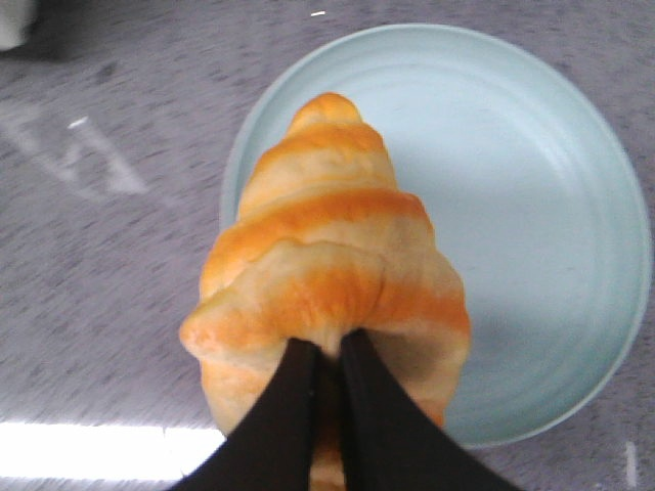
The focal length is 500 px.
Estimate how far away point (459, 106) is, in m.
0.272
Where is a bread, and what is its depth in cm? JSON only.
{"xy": [329, 253], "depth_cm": 11.6}
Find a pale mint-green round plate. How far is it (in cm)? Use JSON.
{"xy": [522, 176], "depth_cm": 27.0}
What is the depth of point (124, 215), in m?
0.245
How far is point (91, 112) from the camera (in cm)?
25.4
